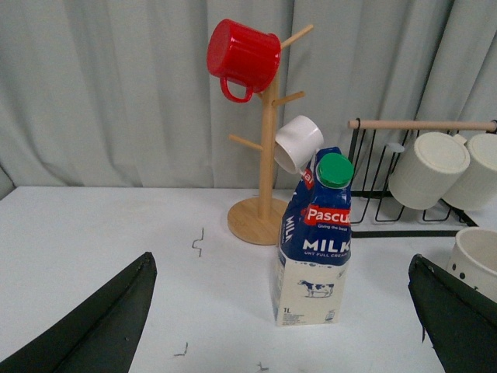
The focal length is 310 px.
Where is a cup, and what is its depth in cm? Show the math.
Pixel: (244, 54)
Opposite edges: (229, 98), (252, 28)
Apparent span = sqrt((252 - 229)**2 + (98 - 28)**2) = 74 px
Real span ~ 8.4 cm
Distance = focal length * real span / apparent span = 310 * 8.4 / 74 = 35.2 cm
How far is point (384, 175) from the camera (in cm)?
60.4
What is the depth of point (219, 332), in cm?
36.1
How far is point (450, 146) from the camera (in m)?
0.430
